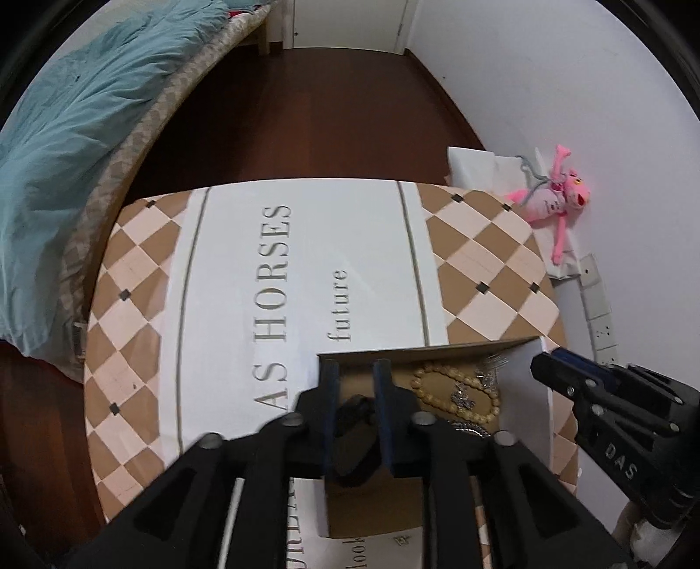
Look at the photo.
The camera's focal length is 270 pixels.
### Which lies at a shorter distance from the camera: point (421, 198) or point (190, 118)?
Point (421, 198)

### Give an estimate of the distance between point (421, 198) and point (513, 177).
Roughly 0.635 m

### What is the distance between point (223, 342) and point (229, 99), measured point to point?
Roughly 1.439 m

